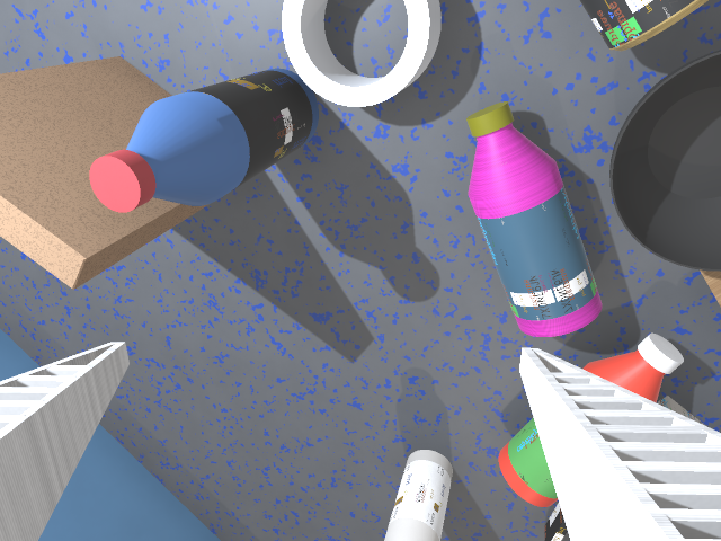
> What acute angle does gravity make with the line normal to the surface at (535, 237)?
12°
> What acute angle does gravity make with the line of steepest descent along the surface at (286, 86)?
0°
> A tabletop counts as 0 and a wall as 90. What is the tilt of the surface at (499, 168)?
30°
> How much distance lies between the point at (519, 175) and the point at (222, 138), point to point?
0.194 metres
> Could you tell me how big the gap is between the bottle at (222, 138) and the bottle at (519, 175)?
0.123 metres
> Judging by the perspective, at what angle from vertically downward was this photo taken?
31°
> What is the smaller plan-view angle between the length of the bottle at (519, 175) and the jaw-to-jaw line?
65°
